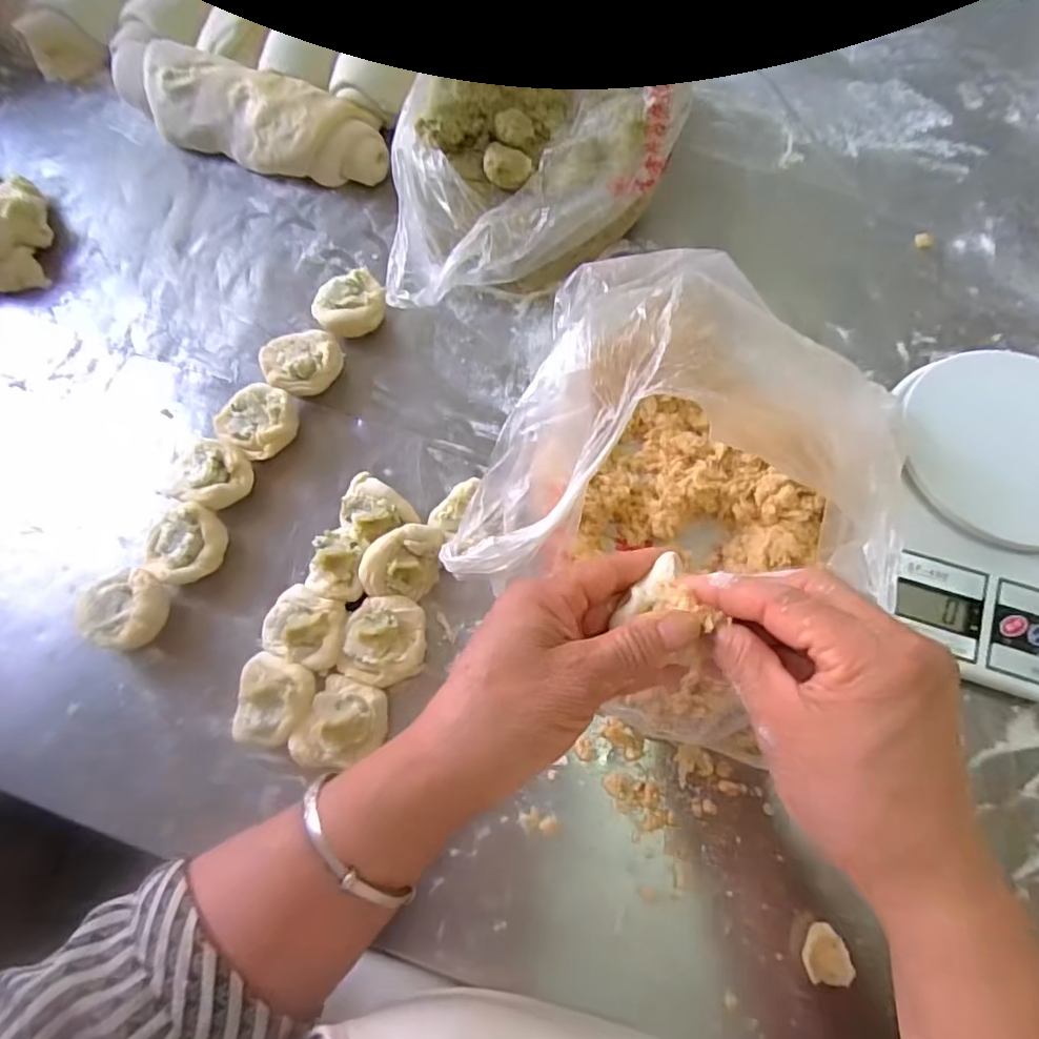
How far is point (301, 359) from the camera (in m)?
0.413
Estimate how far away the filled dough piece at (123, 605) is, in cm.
37.0
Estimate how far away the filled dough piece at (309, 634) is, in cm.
36.7
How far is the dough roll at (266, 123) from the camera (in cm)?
49.1
